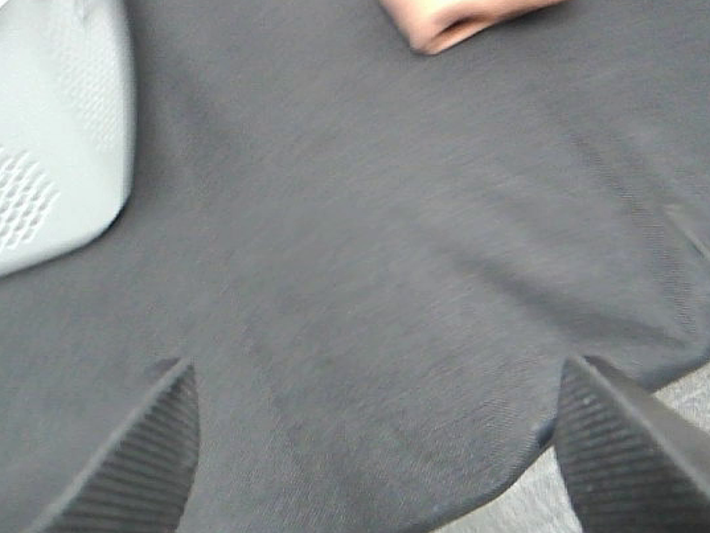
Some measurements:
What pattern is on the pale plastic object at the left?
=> Rows of small oval openings
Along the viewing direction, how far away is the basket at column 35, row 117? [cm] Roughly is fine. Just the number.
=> 37
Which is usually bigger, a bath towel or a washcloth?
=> A bath towel is usually much bigger than a washcloth.
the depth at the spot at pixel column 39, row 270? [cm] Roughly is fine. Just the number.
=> 46
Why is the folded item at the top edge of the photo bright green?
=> It isn't green; the folded item at the top is a peachy orange.
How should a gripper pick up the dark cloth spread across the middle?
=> Pinch a raised fold or a loose edge and lift it gently.
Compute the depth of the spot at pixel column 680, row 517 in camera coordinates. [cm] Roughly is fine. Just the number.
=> 8
